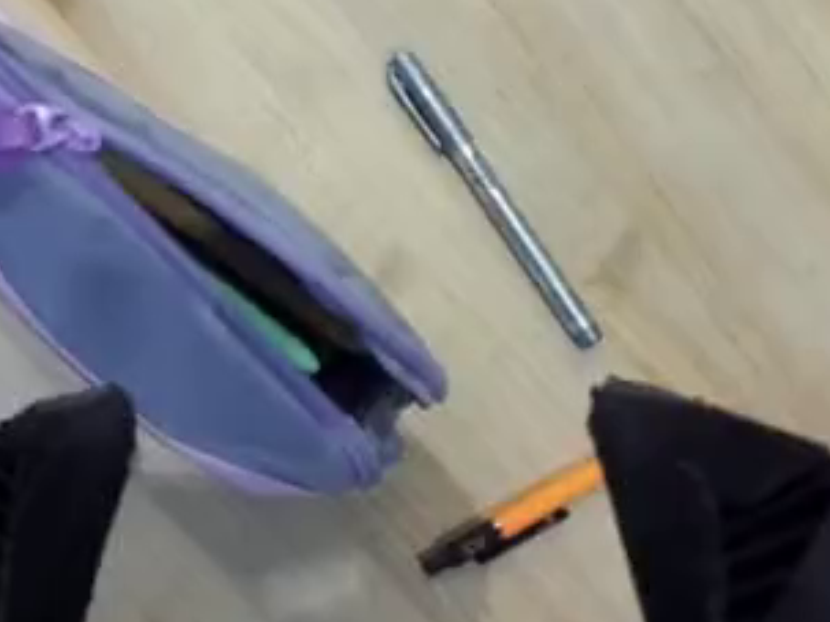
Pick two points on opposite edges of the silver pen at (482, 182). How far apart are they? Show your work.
True size ≈ 14.2 cm
Opposite edges: (391, 56), (597, 340)
Size in pixels = √((597 − 391)² + (340 − 56)²) = 351 px
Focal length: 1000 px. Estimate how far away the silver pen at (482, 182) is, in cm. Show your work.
Distance from the camera = focal length × true size / size in pixels = 1000 × 14.2 / 351 = 40.5 cm
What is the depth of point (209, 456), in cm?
34.3
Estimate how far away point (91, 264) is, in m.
0.295
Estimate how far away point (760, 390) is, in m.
0.441
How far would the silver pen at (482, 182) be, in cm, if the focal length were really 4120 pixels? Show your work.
Distance from the camera = focal length × true size / size in pixels = 4120 × 14.2 / 351 = 166.7 cm
